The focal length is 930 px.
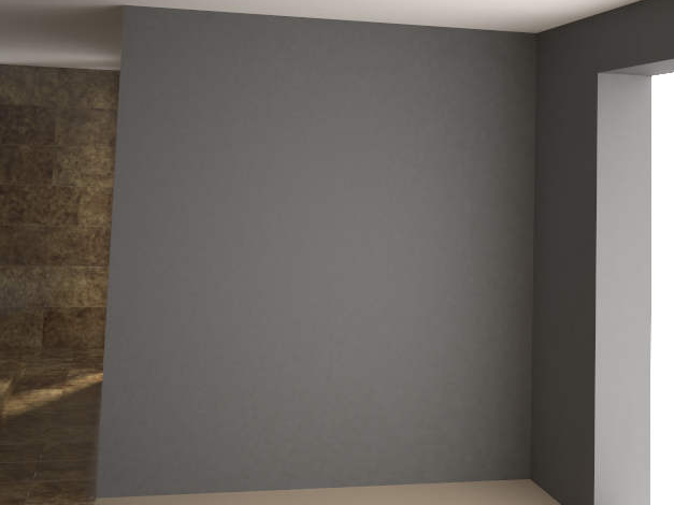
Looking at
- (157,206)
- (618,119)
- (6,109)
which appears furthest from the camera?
(6,109)

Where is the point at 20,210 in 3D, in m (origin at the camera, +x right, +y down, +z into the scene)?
(-2.82, -0.39, 8.41)

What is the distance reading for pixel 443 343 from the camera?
529 cm

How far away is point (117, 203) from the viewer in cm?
485

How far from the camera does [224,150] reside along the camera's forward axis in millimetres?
4935

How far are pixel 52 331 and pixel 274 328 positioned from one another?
4.14 metres

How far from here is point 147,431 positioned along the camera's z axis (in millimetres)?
5000

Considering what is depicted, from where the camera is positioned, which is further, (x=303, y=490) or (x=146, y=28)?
(x=303, y=490)

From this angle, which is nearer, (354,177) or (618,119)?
(618,119)

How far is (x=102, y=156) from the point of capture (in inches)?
335

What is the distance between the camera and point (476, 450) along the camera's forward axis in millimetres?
5385

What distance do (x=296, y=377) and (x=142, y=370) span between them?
31.5 inches

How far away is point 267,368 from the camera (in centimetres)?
510

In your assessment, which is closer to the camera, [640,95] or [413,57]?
[640,95]

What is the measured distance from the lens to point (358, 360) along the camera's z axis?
5.20m

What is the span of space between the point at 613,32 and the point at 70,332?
5.90 metres

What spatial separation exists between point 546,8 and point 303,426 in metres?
2.52

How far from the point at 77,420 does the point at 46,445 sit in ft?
1.75

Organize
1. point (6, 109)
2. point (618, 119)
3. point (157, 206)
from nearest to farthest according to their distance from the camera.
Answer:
point (618, 119) → point (157, 206) → point (6, 109)

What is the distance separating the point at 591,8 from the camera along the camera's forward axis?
4354mm

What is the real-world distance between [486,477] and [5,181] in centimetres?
513

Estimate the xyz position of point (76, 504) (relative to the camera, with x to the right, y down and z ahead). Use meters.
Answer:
(-1.27, 1.21, 4.89)

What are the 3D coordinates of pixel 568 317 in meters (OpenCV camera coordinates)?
(1.20, 0.33, 4.94)
